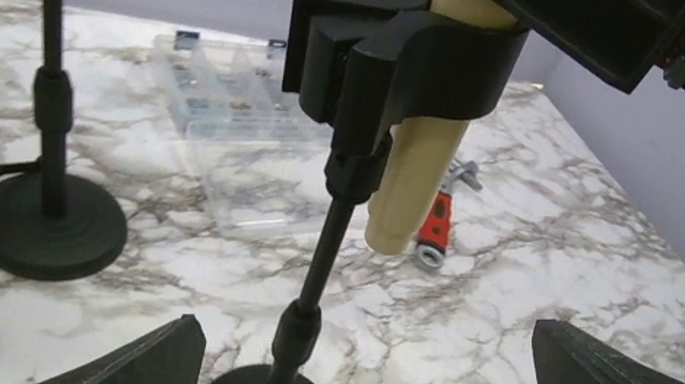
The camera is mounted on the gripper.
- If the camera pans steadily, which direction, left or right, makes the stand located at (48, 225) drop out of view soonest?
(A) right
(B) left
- A
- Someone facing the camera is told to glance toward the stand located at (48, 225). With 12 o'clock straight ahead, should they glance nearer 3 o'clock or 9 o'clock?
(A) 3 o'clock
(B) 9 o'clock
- A
